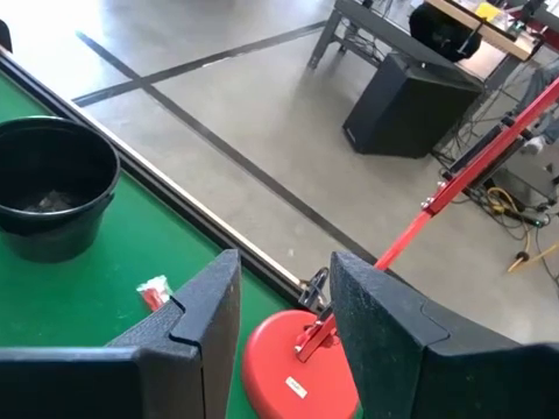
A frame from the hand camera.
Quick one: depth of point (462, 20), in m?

2.137 metres

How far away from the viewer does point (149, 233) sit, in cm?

51.3 centimetres

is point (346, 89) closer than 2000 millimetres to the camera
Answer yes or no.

No

